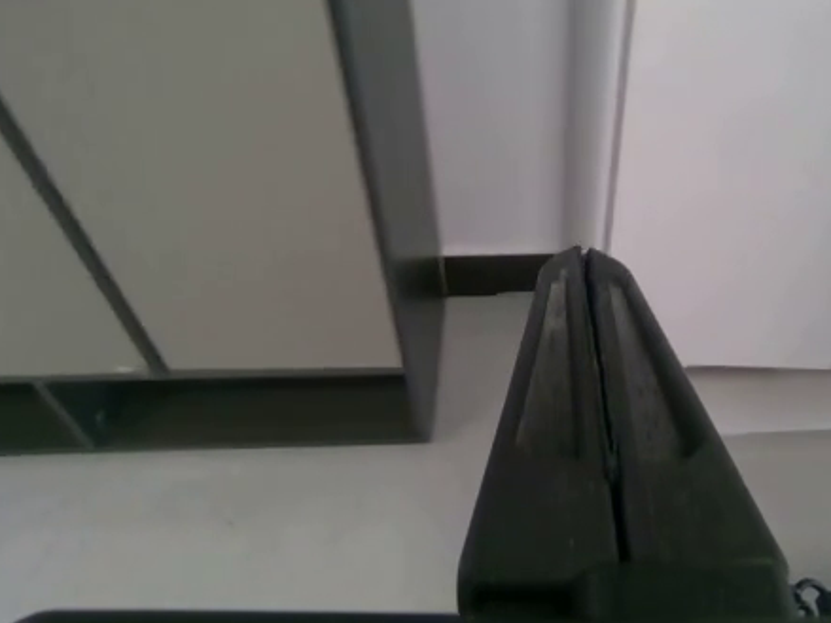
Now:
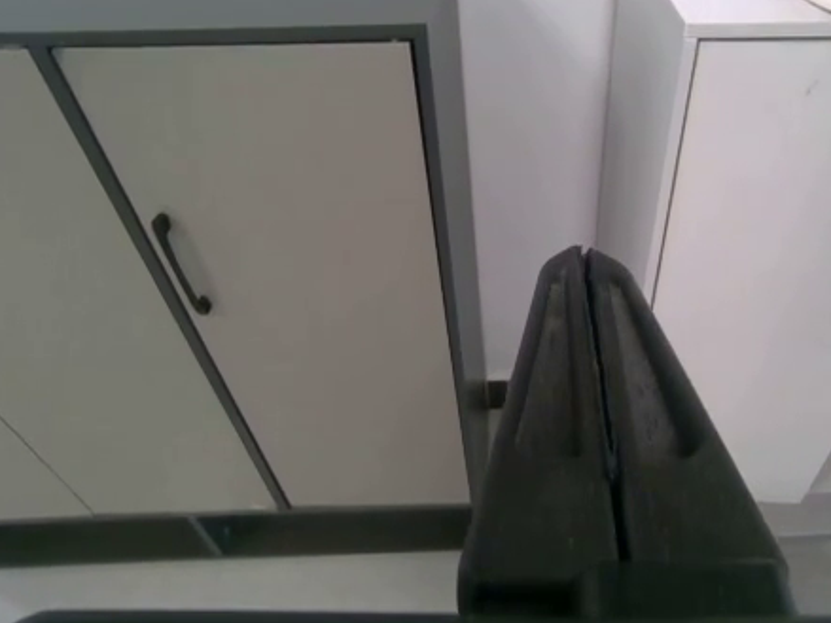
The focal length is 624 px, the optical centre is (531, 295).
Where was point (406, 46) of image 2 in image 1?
out of view
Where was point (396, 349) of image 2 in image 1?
[258, 71]
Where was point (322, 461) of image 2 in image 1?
[193, 287]
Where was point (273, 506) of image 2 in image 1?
[144, 368]
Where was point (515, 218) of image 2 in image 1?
[462, 10]
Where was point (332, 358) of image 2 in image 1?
[169, 90]
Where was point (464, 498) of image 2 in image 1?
[392, 357]
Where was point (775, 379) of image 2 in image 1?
[799, 148]
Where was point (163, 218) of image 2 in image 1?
out of view
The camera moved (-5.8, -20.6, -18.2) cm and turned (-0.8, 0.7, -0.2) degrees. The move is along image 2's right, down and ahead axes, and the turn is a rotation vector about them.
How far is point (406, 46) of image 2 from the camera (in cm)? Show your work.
Same point in image 1: out of view, so can't triangulate
Depth by eye ≈ 40.0 cm
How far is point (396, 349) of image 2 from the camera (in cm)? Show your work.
Same point in image 1: (258, 71)
Lens distortion: small
Corrected for the turn = (258, 71) rotated by (0.8, -0.7, 0.2) degrees = (248, 59)
Parallax in y = 59 - 349 = -290 px
Pixels from centre = 59 - 295 = -236 px
Depth = (focal length * move down - pixels from centre * move ahead) / parallax = (624 * (-20.6) - (-236) * (-18.2)) / (-290) = (-12854.4 - 4295.2) / (-290) = -17149.6 / (-290) = 59.1 cm
